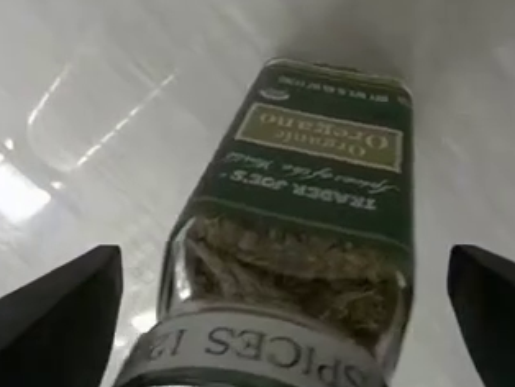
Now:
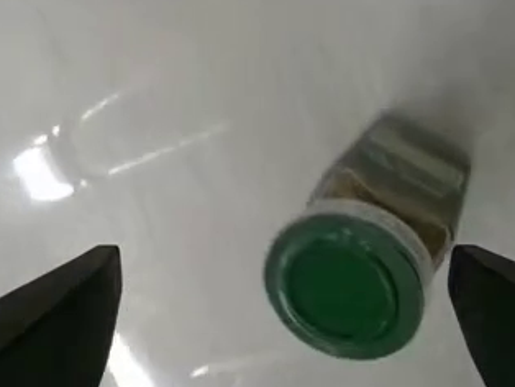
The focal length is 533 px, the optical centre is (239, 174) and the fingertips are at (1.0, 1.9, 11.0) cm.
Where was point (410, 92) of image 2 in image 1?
[297, 19]
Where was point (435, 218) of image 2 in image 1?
[372, 256]
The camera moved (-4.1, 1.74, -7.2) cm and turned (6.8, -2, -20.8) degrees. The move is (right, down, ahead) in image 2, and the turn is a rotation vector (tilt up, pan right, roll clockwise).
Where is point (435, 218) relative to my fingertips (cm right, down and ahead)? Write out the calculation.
Same point in image 1: (372, 256)
Lens distortion: small
Corrected for the turn = (372, 256) rotated by (-6.8, 2, 20.8) degrees = (345, 369)
Disparity in y = 369 − 218 = 151 px
Pixels from centre = 369 − 174 = 195 px
Depth = (focal length × move down − pixels from centre × move ahead) ÷ disparity = (533 × 1.74 − 195 × (-7.2)) ÷ 151 = (927.42 − (-1404)) ÷ 151 = 2331.42 ÷ 151 = 15.4 cm
Right of the camera = (x − centre x) × depth ÷ focal length = (435 − 239) × 15.4 ÷ 533 = 5.7 cm
Down from the camera = (y − centre y) × depth ÷ focal length = (218 − 174) × 15.4 ÷ 533 = 1.3 cm
From the fingertips = (right, down, depth) − fingertips = (5.7, 1.3, 15.4) − (1.0, 1.9, 11.0) = (4.7, -0.6, 4.4) cm
If I closed now, would that point be between the fingertips? no
